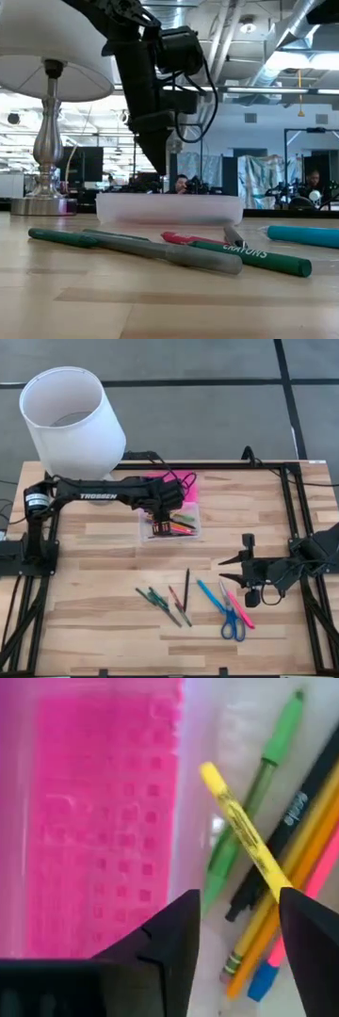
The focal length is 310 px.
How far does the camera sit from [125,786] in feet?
0.67

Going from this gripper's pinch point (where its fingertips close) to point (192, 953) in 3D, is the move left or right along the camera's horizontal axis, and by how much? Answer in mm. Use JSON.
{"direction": "left", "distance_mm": 19}

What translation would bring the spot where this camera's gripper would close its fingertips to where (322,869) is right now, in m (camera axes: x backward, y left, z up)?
(-0.046, -0.056, 0.008)

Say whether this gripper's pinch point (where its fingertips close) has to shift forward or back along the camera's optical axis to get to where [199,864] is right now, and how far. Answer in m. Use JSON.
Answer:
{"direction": "forward", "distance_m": 0.073}

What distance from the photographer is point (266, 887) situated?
0.17 meters

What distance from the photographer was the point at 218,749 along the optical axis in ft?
0.59

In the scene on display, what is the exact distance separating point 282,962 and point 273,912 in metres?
0.03

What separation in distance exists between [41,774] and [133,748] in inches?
2.82

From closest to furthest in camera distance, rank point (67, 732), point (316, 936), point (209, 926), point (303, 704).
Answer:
point (316, 936), point (303, 704), point (209, 926), point (67, 732)

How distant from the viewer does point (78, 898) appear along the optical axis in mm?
223

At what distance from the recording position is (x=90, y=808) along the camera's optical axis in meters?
0.22

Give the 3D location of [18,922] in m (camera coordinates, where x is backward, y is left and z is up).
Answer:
(-0.234, 0.107, -0.054)

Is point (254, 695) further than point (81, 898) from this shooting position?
No

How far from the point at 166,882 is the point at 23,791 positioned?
12.1 centimetres

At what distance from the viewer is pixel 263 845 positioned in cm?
15.9

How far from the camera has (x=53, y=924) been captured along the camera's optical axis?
0.23 meters

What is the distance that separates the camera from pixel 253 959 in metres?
0.17

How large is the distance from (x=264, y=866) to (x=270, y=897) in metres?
0.02

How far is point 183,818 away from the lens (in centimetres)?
18.3

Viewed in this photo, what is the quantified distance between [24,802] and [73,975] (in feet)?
0.71

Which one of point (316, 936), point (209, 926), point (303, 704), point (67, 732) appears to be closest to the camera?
point (316, 936)

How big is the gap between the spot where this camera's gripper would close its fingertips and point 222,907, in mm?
74

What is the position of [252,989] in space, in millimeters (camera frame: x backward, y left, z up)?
(-171, -48, -82)

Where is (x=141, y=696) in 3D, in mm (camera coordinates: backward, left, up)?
(-198, 17, 96)

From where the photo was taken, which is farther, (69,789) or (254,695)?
(69,789)
